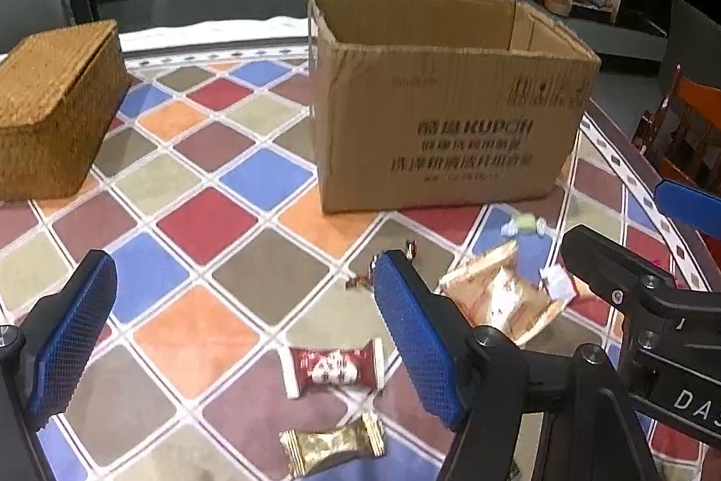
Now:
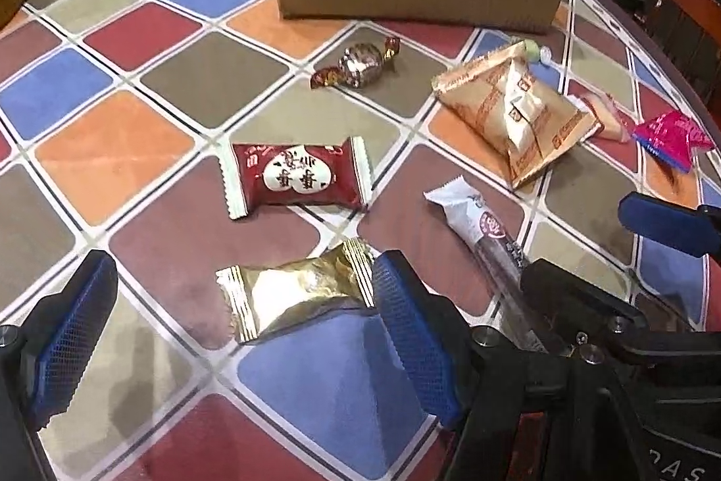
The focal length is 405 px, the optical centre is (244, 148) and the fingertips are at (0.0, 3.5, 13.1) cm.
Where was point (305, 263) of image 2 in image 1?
[337, 429]
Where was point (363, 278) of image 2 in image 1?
[373, 436]
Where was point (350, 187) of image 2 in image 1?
[369, 379]
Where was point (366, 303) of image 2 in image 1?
[375, 453]
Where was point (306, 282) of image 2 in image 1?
[337, 440]
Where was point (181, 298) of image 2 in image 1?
[255, 450]
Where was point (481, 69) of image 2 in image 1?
[479, 267]
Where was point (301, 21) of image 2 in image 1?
[339, 216]
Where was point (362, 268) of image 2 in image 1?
[373, 430]
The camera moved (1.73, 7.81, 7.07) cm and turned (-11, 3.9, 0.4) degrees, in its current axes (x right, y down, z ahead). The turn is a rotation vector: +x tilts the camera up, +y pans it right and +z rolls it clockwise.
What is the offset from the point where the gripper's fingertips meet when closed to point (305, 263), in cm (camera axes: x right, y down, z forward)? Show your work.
In image 1: (337, 429)
Lens distortion: too large to triangulate
Estimated depth: about 14.3 cm
Right of the camera = (x - centre x) * depth / focal length = (305 - 244) * 14.3 / 405 = 2.2 cm
Down from the camera = (y - centre y) * depth / focal length = (263 - 148) * 14.3 / 405 = 4.1 cm
From the fingertips = (right, down, depth) - fingertips = (2.2, 4.1, 14.3) - (0.0, 3.5, 13.1) = (2.2, 0.6, 1.2) cm
Would the fingertips close on that exact spot? maybe
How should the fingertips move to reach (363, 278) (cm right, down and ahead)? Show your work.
In image 1: (373, 436)
Lens distortion: too large to triangulate
Estimated depth: about 13.9 cm
Right of the camera: about 4.4 cm
Down from the camera: about 4.7 cm
From the fingertips = (right, down, depth) - fingertips = (4.4, 4.7, 13.9) - (0.0, 3.5, 13.1) = (4.4, 1.2, 0.8) cm
Would the fingertips close on that exact spot? maybe
